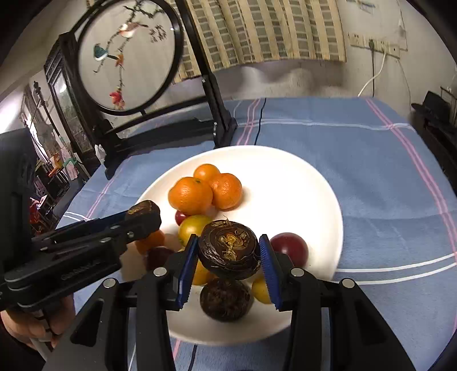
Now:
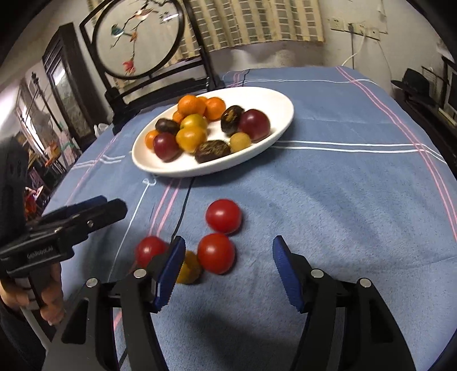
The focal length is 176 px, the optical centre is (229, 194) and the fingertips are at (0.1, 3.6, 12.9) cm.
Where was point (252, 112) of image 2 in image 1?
[286, 241]
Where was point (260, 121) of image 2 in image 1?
[295, 251]
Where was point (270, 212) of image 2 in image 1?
out of view
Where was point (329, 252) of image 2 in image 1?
out of view
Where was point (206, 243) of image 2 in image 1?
out of view
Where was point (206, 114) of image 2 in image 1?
[214, 202]
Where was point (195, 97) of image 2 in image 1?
[198, 180]
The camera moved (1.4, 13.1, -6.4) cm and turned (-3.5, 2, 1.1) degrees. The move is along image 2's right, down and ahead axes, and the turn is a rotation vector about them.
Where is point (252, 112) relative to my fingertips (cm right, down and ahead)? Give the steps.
In image 1: (286, 241)
Lens distortion: too large to triangulate
Estimated depth ≈ 19.6 cm
Right of the camera ≈ 2.8 cm
Down from the camera ≈ -9.9 cm
From the fingertips = (right, down, depth) - fingertips = (2.8, -9.9, 19.6) - (0.1, 3.6, 12.9) = (2.7, -13.5, 6.7) cm
If I closed now, would that point be between the fingertips? no
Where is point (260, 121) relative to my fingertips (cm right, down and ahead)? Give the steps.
In image 1: (295, 251)
Lens distortion: too large to triangulate
Estimated depth ≈ 19.5 cm
Right of the camera ≈ 3.7 cm
Down from the camera ≈ -8.7 cm
From the fingertips = (right, down, depth) - fingertips = (3.7, -8.7, 19.5) - (0.1, 3.6, 12.9) = (3.6, -12.3, 6.6) cm
If I closed now, would that point be between the fingertips? no
